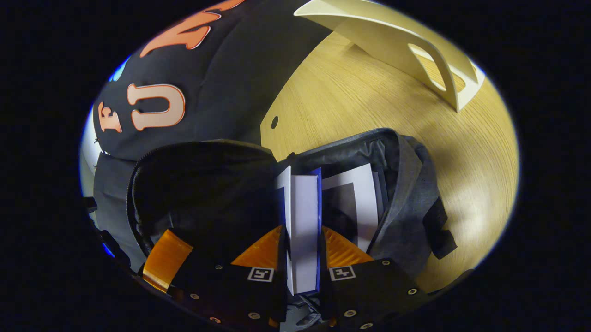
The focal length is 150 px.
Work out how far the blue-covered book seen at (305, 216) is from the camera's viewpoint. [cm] I'd estimate 13.1 cm.
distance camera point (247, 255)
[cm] About 8.4 cm.
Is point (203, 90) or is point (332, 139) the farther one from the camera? I'd go with point (203, 90).
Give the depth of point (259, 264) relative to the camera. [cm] Approximately 7.3 cm.
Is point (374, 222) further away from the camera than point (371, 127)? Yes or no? No.
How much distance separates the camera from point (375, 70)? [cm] It's roughly 17.9 cm from the lens.
